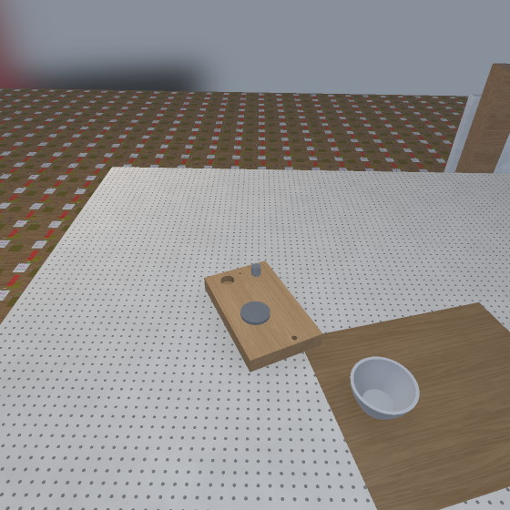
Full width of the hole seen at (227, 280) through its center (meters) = 0.026 meters
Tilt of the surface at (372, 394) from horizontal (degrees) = 1 deg
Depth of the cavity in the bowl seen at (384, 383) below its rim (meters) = 0.045 meters
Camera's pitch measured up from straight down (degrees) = 53 deg
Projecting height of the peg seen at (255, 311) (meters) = 0.006 meters
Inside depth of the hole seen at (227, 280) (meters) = 0.013 meters
